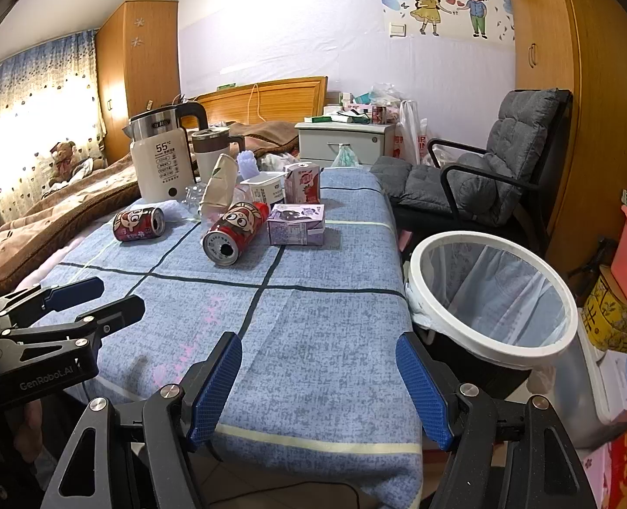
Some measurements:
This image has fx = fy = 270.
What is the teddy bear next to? The curtained window
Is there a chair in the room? Yes, there is.
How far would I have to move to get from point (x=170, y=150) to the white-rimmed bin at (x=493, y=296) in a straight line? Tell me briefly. roughly 685mm
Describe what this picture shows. Black gripper jaws with blue pads are in front of a cloth-covered table holding cans, small boxes and a kettle, in a bedroom with a bed, a cushioned chair and a lined bin.
